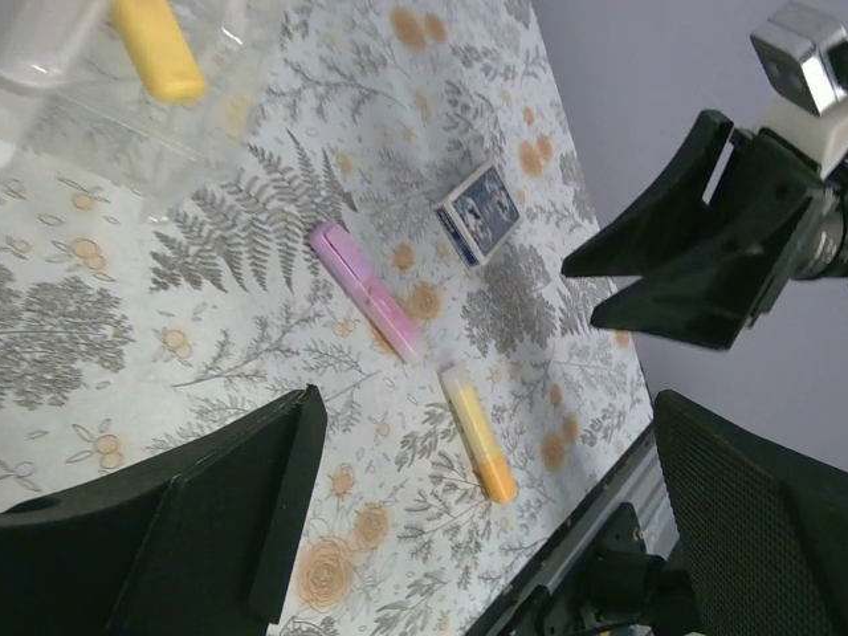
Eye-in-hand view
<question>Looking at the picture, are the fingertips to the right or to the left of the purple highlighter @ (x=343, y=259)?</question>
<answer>right</answer>
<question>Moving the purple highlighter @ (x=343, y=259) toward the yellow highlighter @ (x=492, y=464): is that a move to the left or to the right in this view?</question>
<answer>right</answer>
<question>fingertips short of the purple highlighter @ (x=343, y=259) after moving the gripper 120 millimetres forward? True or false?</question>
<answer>true</answer>
